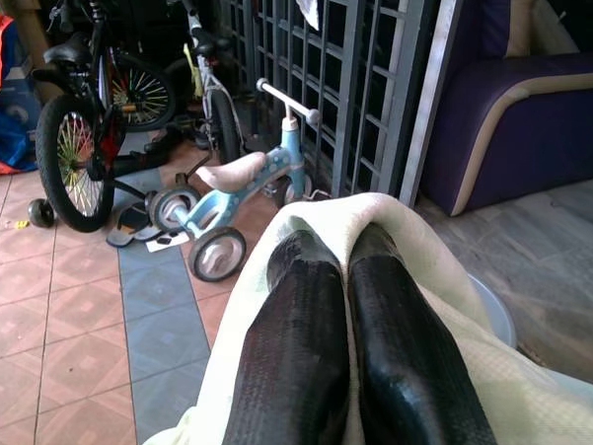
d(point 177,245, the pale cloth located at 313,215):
127 centimeters.
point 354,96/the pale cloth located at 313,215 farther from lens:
Point 354,96.
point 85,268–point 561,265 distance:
145 centimeters.
